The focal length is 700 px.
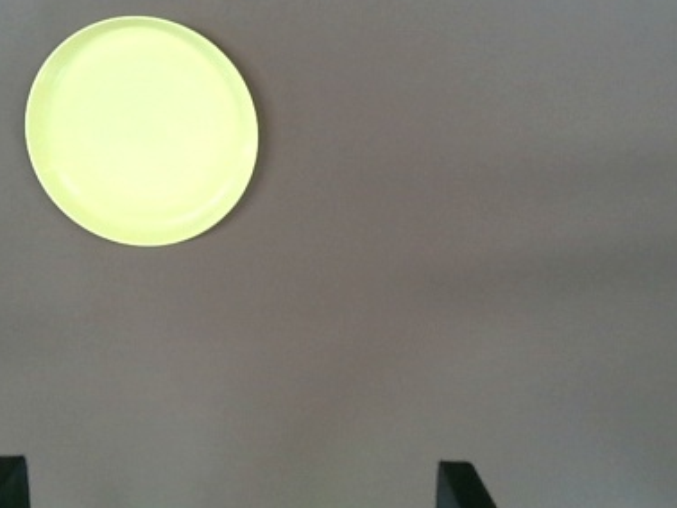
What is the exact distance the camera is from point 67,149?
0.551m

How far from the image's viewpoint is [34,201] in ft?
1.862

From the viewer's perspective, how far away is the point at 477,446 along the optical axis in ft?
2.250

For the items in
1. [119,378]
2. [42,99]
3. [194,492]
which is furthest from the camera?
[194,492]

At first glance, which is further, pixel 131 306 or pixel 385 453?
pixel 385 453

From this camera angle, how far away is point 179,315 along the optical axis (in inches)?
24.16

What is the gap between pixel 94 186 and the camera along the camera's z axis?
22.20 inches

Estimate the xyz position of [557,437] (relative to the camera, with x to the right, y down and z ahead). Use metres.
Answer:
(0.209, 0.176, 0.690)

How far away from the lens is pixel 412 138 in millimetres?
578

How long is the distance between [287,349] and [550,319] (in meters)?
0.240

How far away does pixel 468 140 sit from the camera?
1.911 feet

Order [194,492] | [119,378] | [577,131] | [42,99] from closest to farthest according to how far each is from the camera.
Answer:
[42,99] < [577,131] < [119,378] < [194,492]

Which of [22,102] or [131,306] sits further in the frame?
[131,306]

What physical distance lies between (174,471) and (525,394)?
0.343 metres

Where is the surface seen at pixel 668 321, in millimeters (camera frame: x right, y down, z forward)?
(299, 60, 656)

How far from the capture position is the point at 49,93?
530mm

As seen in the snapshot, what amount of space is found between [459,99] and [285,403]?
31.6 cm

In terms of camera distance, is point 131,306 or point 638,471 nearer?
point 131,306

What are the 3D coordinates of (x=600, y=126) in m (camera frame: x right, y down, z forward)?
(0.217, -0.107, 0.588)

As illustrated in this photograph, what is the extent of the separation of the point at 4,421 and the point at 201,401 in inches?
7.40

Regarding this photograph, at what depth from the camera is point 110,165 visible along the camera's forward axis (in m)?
0.559

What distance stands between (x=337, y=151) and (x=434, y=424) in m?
0.281

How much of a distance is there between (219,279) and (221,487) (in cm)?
21.9
